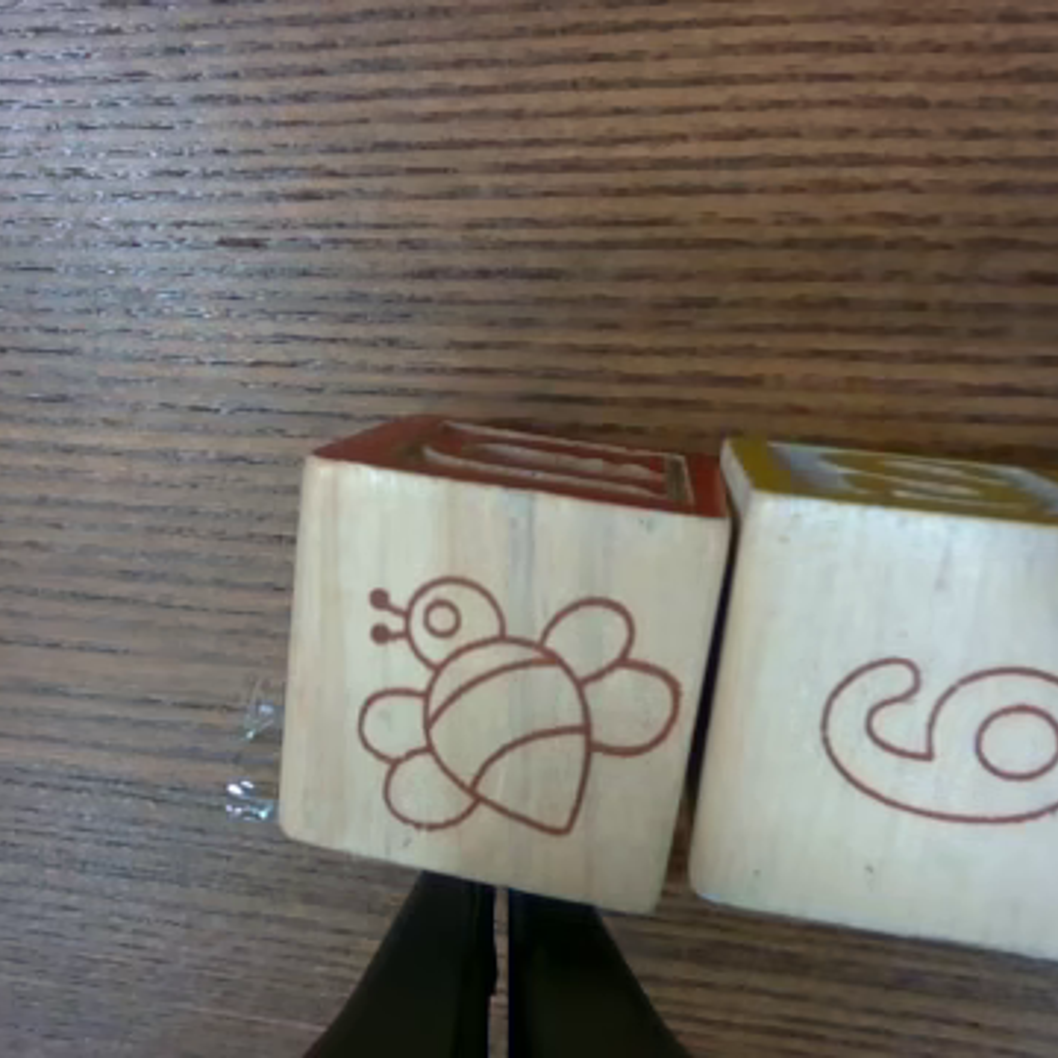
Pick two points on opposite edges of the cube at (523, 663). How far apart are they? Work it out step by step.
Real size ≈ 2.9 cm
Endpoints: (292, 631), (696, 687)
Size in the image = √((696 − 292)² + (687 − 631)²) = 408 px
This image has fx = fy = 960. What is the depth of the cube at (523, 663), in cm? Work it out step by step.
Distance from the camera = focal length × real size / size in the image = 960 × 2.9 / 408 = 6.8 cm
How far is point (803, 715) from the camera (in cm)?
6.4
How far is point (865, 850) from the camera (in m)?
0.07
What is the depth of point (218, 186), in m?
0.09
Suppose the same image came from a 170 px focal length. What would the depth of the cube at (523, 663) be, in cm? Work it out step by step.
Distance from the camera = focal length × real size / size in the image = 170 × 2.9 / 408 = 1.2 cm
